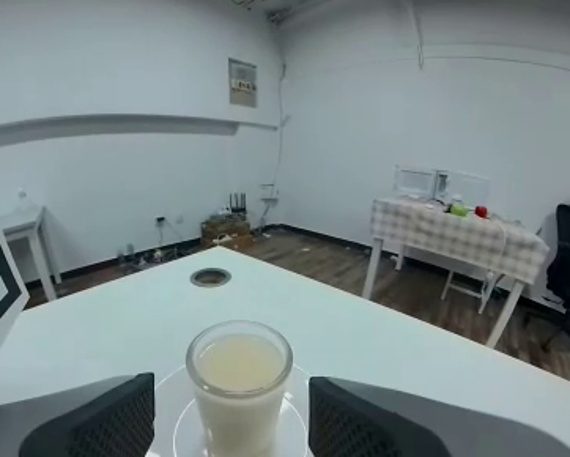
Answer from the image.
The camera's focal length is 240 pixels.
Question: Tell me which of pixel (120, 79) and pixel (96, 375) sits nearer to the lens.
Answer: pixel (96, 375)

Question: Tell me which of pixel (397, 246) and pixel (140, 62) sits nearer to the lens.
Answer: pixel (140, 62)

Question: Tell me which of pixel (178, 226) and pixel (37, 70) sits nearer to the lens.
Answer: pixel (37, 70)

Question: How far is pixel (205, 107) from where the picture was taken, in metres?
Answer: 2.18

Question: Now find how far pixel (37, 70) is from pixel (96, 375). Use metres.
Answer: 2.25

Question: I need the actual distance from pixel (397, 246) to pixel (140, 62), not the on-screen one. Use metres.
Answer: 2.99

